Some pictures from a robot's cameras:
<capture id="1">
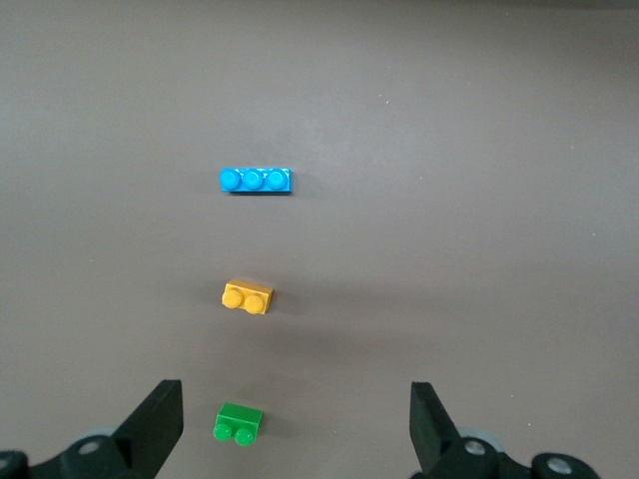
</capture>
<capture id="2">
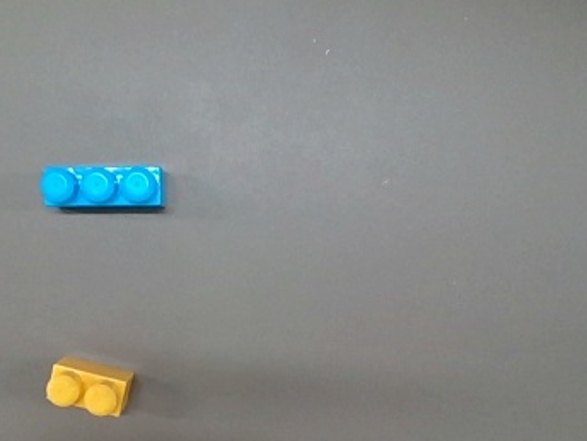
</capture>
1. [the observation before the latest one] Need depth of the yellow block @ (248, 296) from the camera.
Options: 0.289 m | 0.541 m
0.541 m
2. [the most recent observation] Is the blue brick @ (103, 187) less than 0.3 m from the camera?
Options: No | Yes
No
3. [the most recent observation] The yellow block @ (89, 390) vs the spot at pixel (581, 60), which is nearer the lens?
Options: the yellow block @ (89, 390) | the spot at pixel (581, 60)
the yellow block @ (89, 390)
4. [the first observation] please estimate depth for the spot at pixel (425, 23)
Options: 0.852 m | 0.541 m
0.541 m
